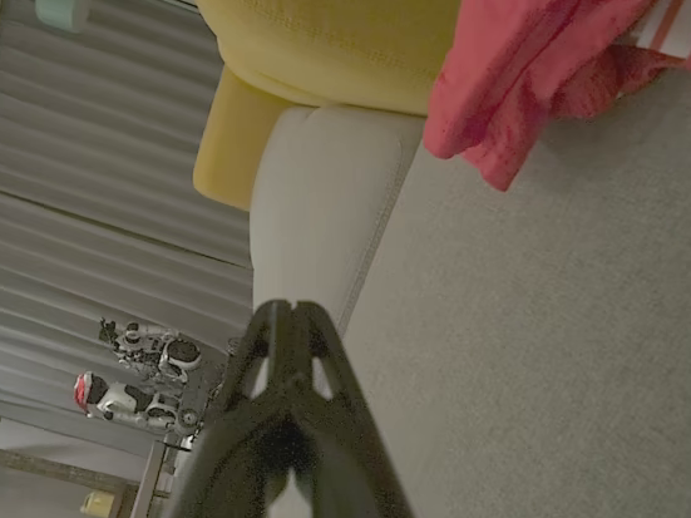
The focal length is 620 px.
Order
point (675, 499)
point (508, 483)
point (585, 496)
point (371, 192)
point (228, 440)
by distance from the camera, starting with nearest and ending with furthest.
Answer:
point (228, 440)
point (675, 499)
point (585, 496)
point (508, 483)
point (371, 192)

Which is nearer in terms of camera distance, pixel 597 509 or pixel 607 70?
pixel 597 509

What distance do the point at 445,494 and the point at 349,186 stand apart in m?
0.626

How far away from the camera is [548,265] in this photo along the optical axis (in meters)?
0.277

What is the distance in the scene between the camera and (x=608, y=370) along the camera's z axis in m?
0.230

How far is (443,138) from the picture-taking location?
0.884ft

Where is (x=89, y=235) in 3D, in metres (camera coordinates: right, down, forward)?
(-1.651, -0.154, 3.868)

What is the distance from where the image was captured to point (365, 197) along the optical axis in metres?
0.793

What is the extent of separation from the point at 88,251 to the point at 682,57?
408.0 centimetres

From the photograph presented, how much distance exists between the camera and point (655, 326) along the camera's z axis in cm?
21.8

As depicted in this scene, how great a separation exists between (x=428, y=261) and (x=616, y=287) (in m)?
0.166

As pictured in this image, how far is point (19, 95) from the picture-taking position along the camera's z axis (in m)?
3.602

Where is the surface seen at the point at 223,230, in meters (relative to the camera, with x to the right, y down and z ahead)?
(-0.795, -0.188, 3.995)

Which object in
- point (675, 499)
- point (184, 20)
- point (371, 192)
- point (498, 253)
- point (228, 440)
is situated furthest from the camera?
point (184, 20)

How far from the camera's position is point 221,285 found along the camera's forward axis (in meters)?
4.073

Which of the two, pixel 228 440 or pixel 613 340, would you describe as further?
pixel 613 340

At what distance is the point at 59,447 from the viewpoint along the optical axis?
396.4 cm

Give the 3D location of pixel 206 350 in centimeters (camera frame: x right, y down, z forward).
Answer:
(-85.5, 56.5, 374.0)

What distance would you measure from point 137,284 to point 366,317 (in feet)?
12.353

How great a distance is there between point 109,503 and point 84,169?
1999 mm

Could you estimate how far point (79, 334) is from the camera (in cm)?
401.6

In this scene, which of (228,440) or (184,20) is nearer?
(228,440)

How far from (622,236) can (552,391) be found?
66 mm
